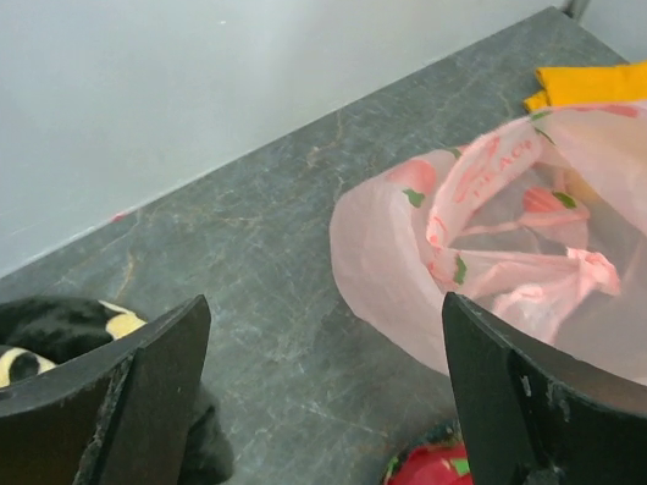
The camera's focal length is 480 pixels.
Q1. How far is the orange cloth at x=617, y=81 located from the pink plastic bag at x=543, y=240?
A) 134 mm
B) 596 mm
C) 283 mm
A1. C)

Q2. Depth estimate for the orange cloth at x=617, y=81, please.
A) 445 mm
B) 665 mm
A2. B)

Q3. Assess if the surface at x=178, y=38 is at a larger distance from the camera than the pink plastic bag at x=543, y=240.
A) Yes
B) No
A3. B)

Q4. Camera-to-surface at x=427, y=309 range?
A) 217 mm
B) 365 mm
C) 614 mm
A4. B)

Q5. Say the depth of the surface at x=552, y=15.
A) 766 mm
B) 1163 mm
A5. A)

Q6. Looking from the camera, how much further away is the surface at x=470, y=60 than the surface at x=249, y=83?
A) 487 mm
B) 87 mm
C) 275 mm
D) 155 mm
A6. D)

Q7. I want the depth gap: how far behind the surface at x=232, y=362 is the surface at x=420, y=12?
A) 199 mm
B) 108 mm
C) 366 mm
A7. B)

